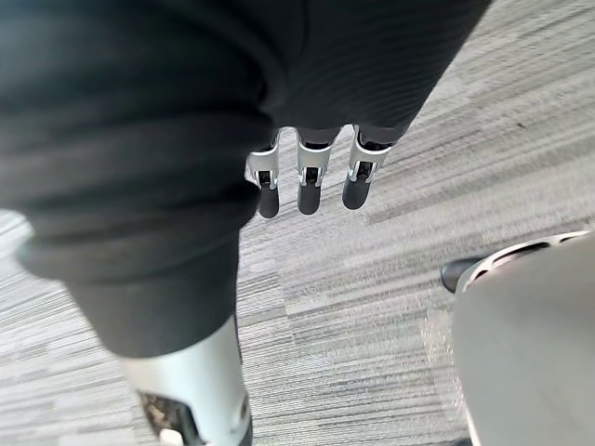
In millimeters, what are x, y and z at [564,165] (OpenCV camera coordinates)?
(445, -111, 449)

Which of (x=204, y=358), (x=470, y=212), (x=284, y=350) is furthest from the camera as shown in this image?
(x=284, y=350)

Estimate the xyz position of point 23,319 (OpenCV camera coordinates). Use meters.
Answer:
(-0.923, 0.293, 0.956)

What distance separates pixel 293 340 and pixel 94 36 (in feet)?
2.006

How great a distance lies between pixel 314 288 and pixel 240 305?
7.25 inches

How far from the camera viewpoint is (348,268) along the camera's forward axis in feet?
1.844

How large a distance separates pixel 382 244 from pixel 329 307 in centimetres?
16.4

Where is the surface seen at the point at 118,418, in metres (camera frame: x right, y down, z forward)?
(-0.466, 0.499, 0.754)

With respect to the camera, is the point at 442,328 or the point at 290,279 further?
the point at 290,279

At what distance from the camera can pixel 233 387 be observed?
7.3 cm

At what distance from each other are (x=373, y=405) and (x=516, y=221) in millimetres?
412

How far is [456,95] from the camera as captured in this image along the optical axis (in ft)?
1.695

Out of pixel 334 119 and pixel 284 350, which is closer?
pixel 334 119

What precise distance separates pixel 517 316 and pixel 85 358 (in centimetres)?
104.3

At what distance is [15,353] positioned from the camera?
95.7cm

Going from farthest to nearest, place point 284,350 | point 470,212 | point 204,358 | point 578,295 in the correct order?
1. point 284,350
2. point 470,212
3. point 578,295
4. point 204,358

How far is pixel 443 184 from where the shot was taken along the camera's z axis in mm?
510

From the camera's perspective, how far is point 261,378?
2.004 feet

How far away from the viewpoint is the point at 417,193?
525 mm

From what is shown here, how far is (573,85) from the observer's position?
0.452m

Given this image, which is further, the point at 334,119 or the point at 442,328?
the point at 442,328

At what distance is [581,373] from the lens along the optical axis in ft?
0.449

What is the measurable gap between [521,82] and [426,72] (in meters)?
0.593
